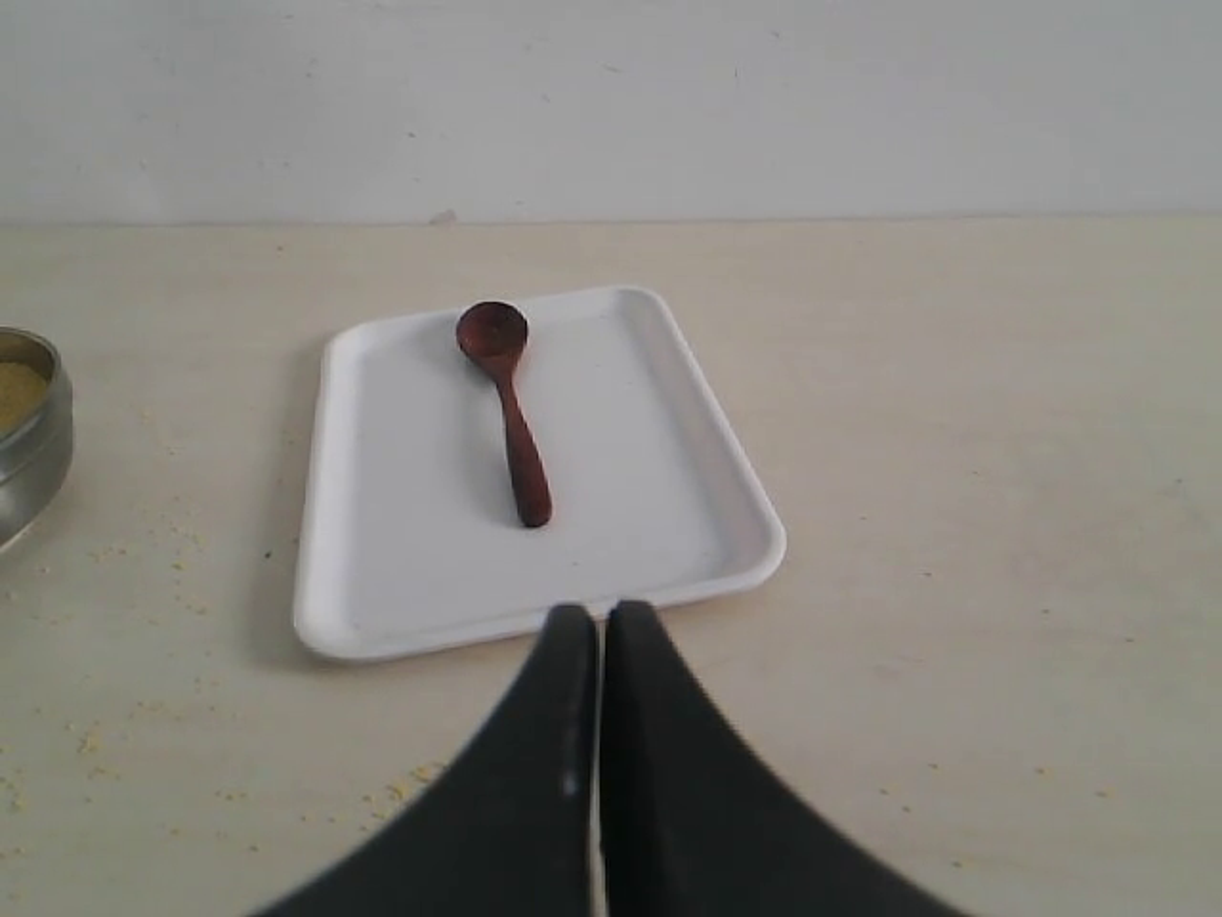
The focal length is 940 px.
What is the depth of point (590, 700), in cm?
9.2
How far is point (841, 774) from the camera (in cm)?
29.9
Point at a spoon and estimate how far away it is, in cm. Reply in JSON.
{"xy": [510, 405], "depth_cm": 46.1}
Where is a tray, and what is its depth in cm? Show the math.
Pixel: (650, 518)
Endpoints: (306, 502), (732, 431)
Size in pixels = √((732 - 306)² + (502 - 431)²) = 432 px
Physical size ≈ 19.3 cm
Depth = focal length × physical size / size in pixels = 940 × 19.3 / 432 = 42.0 cm
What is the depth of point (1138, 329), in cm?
50.8
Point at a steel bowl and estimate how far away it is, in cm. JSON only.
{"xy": [29, 449], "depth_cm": 38.4}
